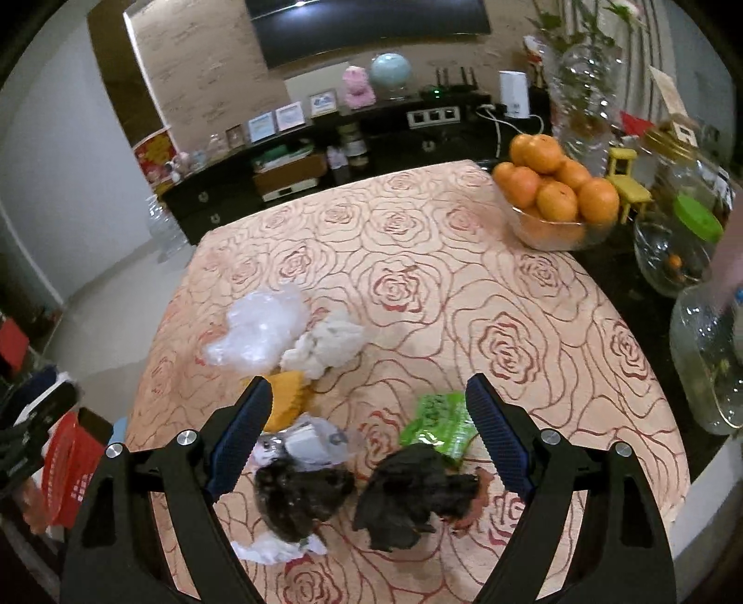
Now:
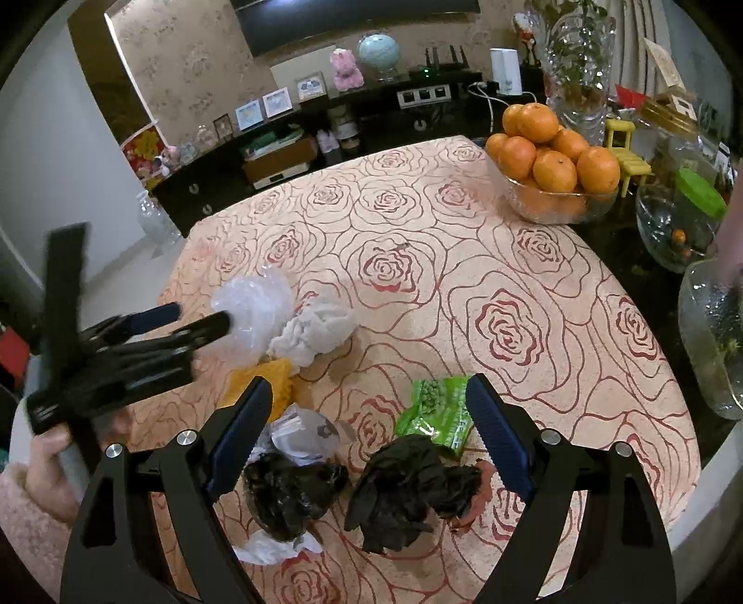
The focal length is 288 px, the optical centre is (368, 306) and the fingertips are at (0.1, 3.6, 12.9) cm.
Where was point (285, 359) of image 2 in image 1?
[297, 371]
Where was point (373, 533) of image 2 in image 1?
[380, 533]
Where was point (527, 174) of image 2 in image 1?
[531, 203]
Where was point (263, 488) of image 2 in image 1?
[274, 490]
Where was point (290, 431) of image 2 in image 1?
[302, 438]
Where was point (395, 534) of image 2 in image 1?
[402, 534]
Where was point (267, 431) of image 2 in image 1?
[278, 436]
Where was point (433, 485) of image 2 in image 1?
[438, 489]
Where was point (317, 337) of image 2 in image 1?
[328, 351]
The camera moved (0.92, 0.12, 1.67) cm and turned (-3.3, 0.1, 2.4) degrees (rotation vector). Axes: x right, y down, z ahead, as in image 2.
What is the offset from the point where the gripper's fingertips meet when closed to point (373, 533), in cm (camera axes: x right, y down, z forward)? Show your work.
Match in image 1: (380, 533)
Lens distortion: noticeable, but triangulation still works here
Without the rotation = (380, 533) rotated by (3.3, -0.1, -2.4) degrees = (388, 507)
Parallax in y = 507 − 533 = -26 px
Pixels from centre = 507 − 306 = 201 px
Depth = (focal length × move down − pixels from centre × move ahead) ÷ parallax = (288 × 0.12 − 201 × 1.67) ÷ (-26) = (34.56 − 335.67) ÷ (-26) = -301.11 ÷ (-26) = 11.6 cm
Right of the camera ≈ 0.2 cm
Down from the camera ≈ 11.9 cm
Offset = (right, down, depth) − fingertips = (0.2, 11.9, 11.6) − (0.1, 3.6, 12.9) = (0.1, 8.3, -1.3) cm
Is that point where the fingertips would close? no
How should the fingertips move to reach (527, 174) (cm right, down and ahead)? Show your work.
Match in image 1: (531, 203)
Lens distortion: too large to triangulate
Depth by eye ≈ 24.6 cm
Right of the camera ≈ 16.7 cm
Down from the camera ≈ -13.9 cm
Offset = (right, down, depth) − fingertips = (16.7, -13.9, 24.6) − (0.1, 3.6, 12.9) = (16.6, -17.5, 11.7) cm
Is that point where the fingertips would close? no
